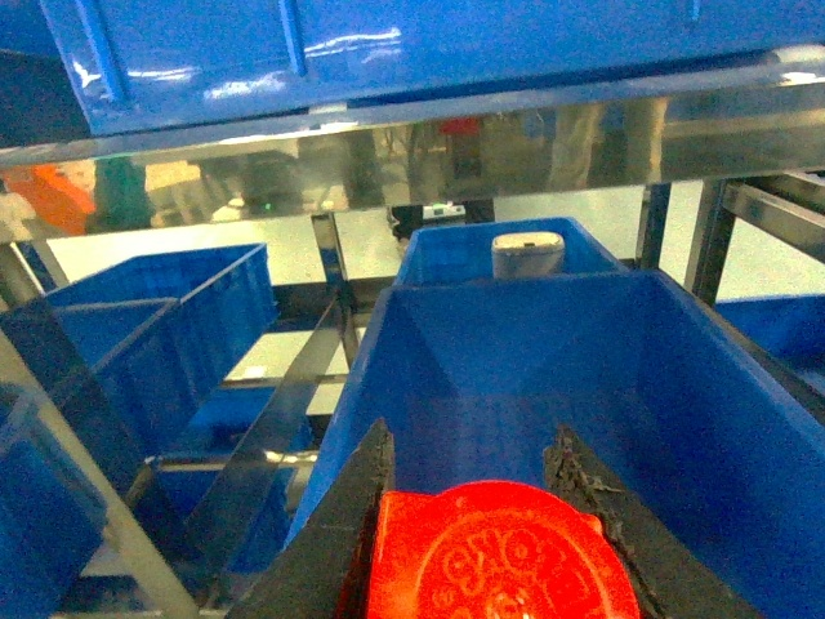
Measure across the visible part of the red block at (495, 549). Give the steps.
Physical size ~ 3.2 cm
Opposite edges: (374, 549), (612, 549)
Size in pixels = 612 - 374 = 238 px
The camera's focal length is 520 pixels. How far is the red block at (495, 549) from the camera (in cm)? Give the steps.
Distance from the camera = focal length * physical size / size in pixels = 520 * 3.2 / 238 = 7.0 cm
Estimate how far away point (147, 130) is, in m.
0.271
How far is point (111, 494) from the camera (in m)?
0.385
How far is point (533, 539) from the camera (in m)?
0.068
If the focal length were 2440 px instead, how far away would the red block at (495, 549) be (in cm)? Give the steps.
Distance from the camera = focal length * physical size / size in pixels = 2440 * 3.2 / 238 = 32.8 cm
